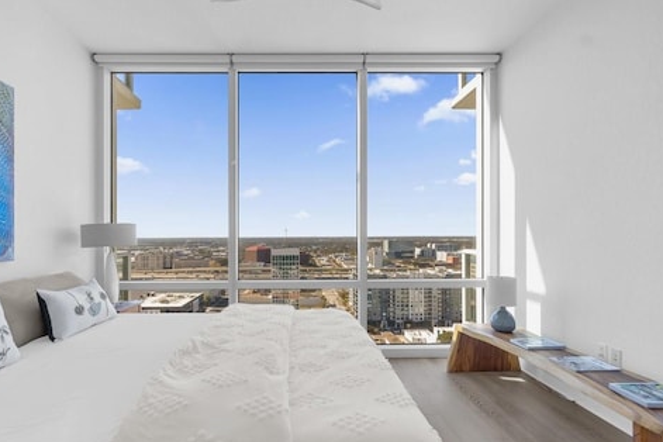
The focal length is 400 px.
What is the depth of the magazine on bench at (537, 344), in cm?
281.6
